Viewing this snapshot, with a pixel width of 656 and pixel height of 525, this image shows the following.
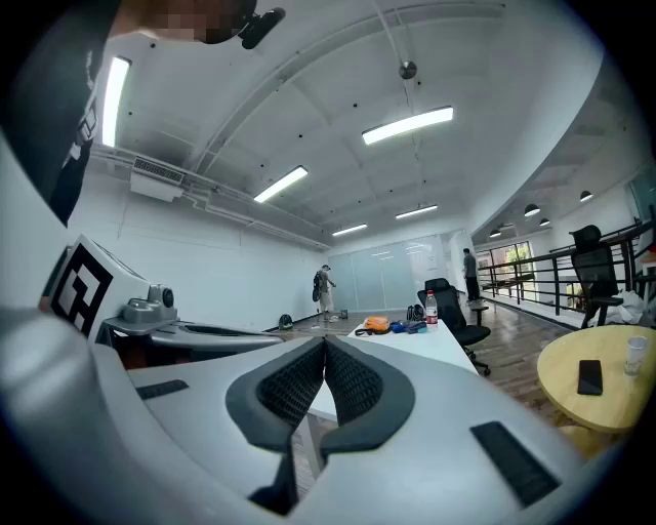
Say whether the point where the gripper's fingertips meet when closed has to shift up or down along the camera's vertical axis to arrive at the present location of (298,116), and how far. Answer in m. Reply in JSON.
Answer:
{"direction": "up", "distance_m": 2.458}

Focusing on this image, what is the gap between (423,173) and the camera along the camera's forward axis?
11.812 feet

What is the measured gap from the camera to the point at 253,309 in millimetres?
3644

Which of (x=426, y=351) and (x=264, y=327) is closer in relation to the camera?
(x=426, y=351)

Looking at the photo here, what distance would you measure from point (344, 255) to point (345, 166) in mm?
3594

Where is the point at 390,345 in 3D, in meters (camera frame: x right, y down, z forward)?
(0.333, 0.441, 0.708)

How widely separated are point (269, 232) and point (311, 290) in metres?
2.59

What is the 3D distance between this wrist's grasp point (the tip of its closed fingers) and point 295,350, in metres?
0.02

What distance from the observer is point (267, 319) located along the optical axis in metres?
3.91

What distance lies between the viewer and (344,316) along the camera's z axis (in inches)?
190.01

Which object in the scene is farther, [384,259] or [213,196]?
[384,259]

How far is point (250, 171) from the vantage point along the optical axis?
309.1 centimetres

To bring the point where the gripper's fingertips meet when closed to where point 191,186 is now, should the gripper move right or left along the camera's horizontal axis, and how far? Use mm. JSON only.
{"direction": "left", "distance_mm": 2605}

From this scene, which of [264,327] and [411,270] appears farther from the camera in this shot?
[411,270]

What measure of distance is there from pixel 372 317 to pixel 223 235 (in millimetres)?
3778

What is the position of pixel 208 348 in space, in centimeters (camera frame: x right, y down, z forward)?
(-8.1, 6.1, 8.3)

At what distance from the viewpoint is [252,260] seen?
3929mm

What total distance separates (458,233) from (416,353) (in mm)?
5685

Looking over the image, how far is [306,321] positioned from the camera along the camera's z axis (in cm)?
492.0

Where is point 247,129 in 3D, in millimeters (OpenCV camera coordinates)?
(-1366, -2284, 2066)

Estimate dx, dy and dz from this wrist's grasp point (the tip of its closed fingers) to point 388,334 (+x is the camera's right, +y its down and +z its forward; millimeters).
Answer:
(393, 403, 744)

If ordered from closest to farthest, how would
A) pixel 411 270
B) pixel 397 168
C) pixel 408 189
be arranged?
pixel 397 168 → pixel 408 189 → pixel 411 270

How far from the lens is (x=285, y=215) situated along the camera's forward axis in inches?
188.78

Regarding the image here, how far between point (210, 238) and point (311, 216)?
347.4 centimetres

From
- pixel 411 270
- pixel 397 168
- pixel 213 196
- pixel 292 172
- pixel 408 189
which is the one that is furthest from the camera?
pixel 411 270

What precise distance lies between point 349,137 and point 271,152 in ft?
5.22

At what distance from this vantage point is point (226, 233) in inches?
133.87
